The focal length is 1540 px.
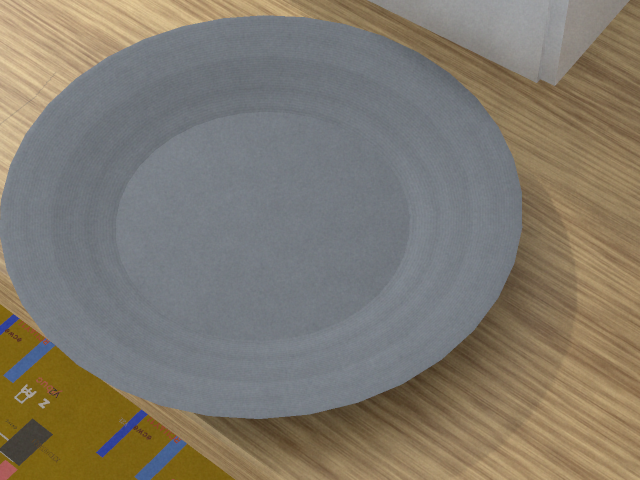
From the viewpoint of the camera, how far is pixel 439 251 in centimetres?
71.6

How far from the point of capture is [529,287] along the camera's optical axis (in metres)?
0.714

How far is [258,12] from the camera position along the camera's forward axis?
2.720 ft

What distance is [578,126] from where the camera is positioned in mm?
776

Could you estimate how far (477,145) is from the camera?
74.5cm

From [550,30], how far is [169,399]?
27.4cm

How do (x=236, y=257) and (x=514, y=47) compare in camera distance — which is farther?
(x=514, y=47)

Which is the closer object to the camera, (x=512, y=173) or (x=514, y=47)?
(x=512, y=173)

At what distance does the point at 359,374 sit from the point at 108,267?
0.133 meters

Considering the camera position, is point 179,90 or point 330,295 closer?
point 330,295

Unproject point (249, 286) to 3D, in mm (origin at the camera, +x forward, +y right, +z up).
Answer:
(710, -32, -21)

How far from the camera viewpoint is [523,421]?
669 millimetres

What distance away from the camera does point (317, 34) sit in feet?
2.594

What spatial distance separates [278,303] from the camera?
0.704m

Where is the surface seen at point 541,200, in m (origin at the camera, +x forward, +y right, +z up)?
(0.747, 0.107, 0.019)

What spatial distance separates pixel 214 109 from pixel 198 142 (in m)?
0.022

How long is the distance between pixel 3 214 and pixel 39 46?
13.4 centimetres

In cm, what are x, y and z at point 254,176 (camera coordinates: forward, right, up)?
(75.2, -3.2, 3.1)

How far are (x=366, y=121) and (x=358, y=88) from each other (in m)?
0.019

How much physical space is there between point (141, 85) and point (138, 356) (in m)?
0.164

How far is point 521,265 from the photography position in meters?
0.722
